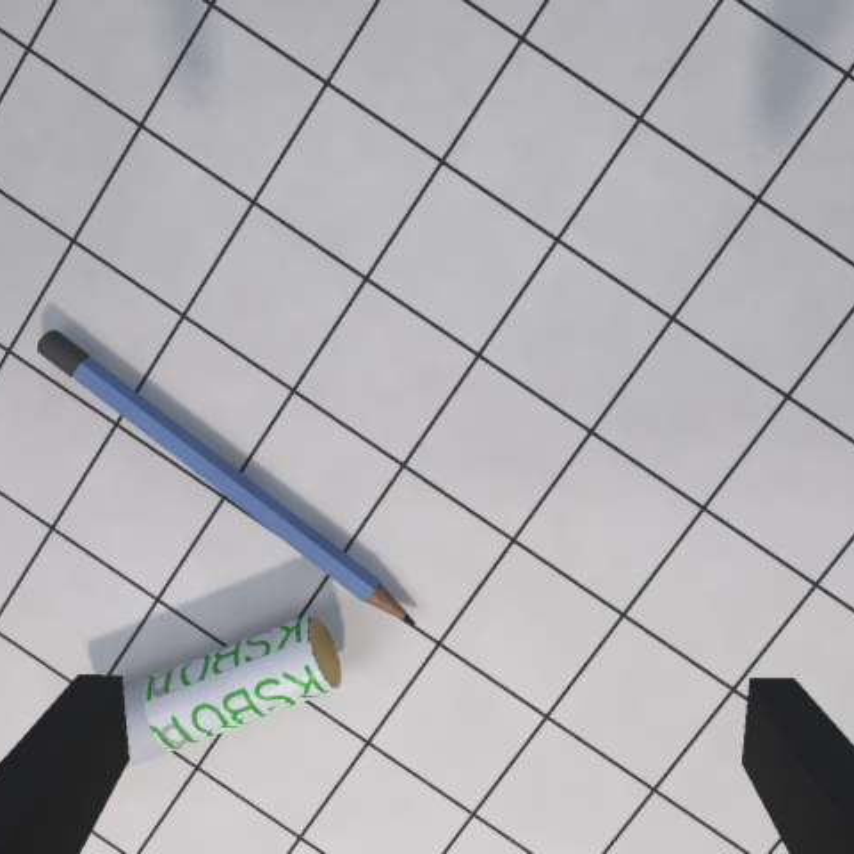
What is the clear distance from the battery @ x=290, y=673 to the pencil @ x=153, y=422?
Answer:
1 centimetre
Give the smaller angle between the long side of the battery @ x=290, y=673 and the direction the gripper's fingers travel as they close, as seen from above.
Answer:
23 deg
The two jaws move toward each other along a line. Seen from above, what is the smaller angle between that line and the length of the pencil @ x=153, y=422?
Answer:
38 deg
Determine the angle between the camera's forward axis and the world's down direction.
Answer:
9 deg
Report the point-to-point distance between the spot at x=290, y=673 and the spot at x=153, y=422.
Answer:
8 centimetres
